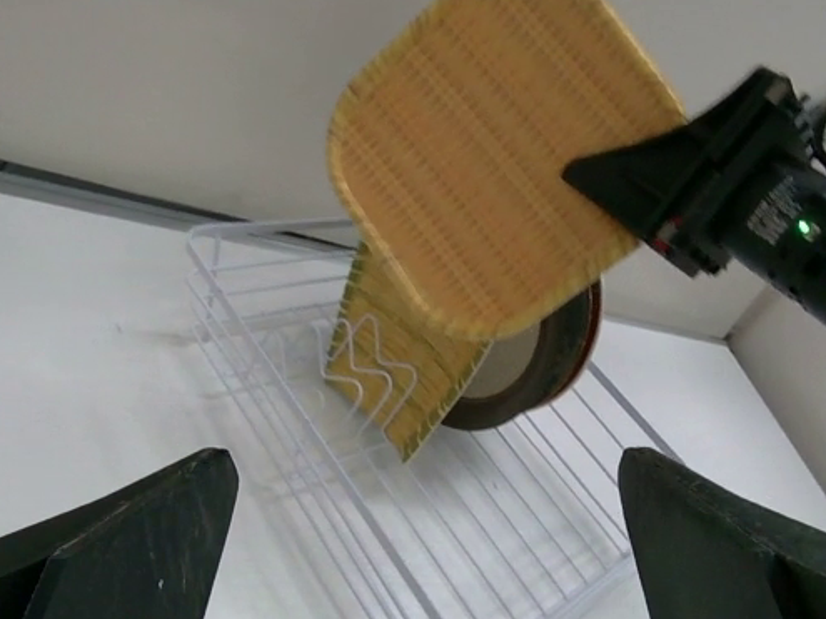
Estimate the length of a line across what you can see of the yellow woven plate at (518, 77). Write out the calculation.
Actual size ≈ 19.5 cm
Edges: (371, 248), (638, 45)
Apparent size = √((638 - 371)² + (248 - 45)²) = 335 px
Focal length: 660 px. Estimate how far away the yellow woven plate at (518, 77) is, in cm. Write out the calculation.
Depth = focal length · actual size / apparent size = 660 · 19.5 / 335 = 38.4 cm
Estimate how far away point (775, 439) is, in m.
0.921
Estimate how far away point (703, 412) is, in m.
0.882
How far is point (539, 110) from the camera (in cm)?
38.5
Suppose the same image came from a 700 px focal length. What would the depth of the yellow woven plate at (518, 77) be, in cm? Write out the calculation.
Depth = focal length · actual size / apparent size = 700 · 19.5 / 335 = 40.7 cm
